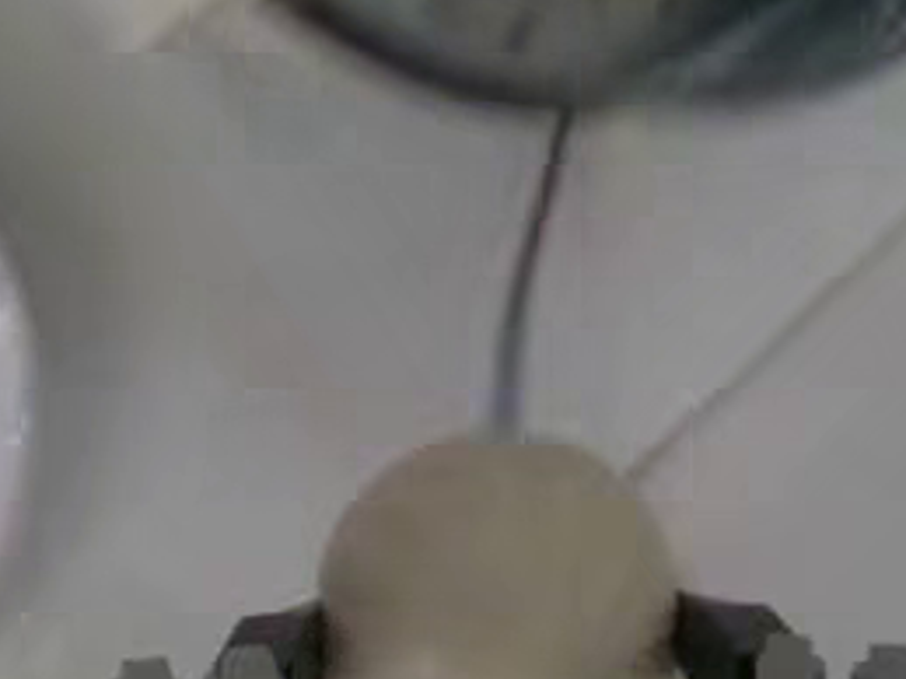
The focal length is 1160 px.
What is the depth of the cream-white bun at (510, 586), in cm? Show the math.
Physical size: about 7.5 cm
Opposite edges: (320, 586), (680, 586)
Size in the image = 680 - 320 = 360 px
Distance from the camera = focal length * physical size / size in the image = 1160 * 7.5 / 360 = 24.2 cm
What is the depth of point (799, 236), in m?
0.592
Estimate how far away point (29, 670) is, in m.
0.464
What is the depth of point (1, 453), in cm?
42.1
